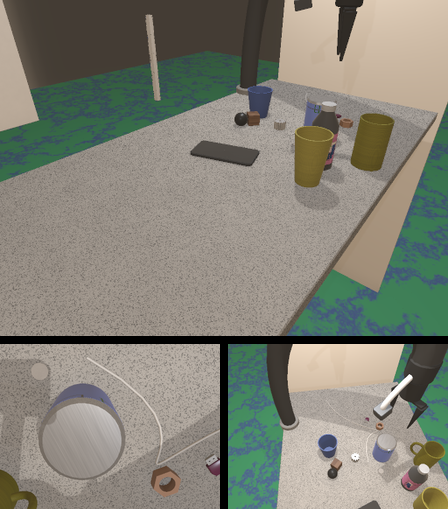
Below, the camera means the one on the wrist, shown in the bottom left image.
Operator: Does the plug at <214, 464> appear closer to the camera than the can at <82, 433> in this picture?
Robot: no
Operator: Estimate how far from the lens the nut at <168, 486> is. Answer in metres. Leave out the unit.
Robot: 0.349
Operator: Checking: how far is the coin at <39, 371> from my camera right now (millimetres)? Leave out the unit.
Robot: 298
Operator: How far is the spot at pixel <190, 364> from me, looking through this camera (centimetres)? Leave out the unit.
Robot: 31.5
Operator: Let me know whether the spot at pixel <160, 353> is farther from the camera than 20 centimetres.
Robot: yes
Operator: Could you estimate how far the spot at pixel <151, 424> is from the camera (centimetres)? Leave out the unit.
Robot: 33.1
